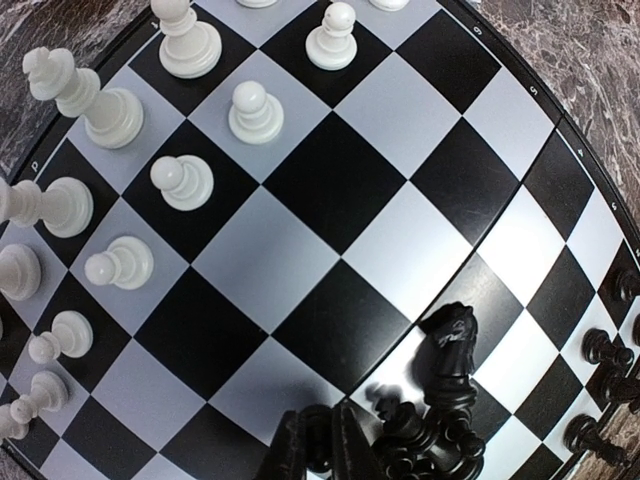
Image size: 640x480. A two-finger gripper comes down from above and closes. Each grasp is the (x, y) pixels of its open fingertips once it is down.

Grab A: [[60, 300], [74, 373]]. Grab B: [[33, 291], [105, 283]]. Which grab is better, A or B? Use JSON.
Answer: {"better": "A", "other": "misses"}

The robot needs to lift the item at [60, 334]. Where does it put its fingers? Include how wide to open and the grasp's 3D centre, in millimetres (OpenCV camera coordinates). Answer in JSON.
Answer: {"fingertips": [[25, 341], [118, 323]], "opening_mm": 43, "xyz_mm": [-79, 30, 89]}

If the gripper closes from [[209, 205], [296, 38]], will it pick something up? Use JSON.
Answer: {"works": false, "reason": "blocked"}

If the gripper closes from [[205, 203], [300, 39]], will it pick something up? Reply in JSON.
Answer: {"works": false, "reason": "blocked"}

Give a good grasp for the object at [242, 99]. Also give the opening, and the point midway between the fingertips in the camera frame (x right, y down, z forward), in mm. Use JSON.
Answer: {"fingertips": [[243, 70], [268, 166]], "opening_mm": 31, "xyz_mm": [-16, -35, 92]}

